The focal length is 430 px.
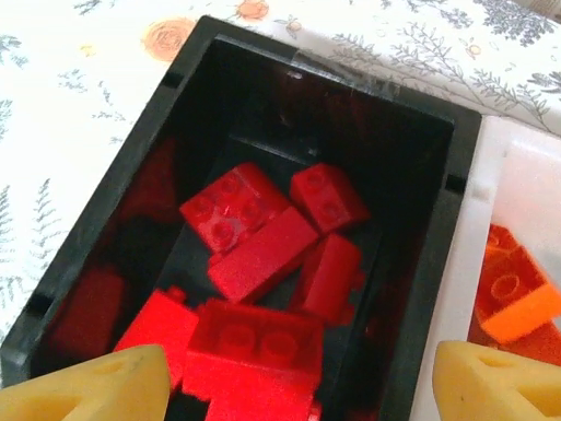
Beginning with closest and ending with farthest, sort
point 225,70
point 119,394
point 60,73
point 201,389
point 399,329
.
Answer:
point 119,394, point 399,329, point 201,389, point 225,70, point 60,73

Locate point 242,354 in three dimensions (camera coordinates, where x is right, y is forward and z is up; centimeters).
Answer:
(-1.3, 15.1, -5.1)

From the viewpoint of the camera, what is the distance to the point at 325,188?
19.8 centimetres

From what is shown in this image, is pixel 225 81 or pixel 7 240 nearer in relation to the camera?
pixel 225 81

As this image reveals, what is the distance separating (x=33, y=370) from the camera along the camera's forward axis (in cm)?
13.3

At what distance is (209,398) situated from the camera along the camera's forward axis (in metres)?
0.162

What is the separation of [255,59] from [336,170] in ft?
0.231

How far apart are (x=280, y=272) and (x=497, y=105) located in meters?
0.177

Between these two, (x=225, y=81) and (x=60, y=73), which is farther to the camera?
(x=60, y=73)

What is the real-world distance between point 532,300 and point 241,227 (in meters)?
0.125

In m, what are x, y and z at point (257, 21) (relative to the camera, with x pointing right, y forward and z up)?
(-0.015, 0.271, 0.121)

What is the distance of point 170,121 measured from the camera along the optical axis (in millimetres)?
160

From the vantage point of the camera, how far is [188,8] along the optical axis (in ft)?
0.893

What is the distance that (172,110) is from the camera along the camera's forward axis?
0.522 ft

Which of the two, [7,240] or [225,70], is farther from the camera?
[7,240]

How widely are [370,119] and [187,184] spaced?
0.290 feet

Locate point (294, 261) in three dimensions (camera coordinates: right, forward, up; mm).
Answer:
(6, 190, -23)

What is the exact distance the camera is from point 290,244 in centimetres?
18.7

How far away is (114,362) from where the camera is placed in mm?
84

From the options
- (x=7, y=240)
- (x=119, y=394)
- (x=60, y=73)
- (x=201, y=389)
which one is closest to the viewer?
(x=119, y=394)

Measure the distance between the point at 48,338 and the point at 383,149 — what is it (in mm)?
148

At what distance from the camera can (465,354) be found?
0.081 m

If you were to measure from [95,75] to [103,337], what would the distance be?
15.7 cm
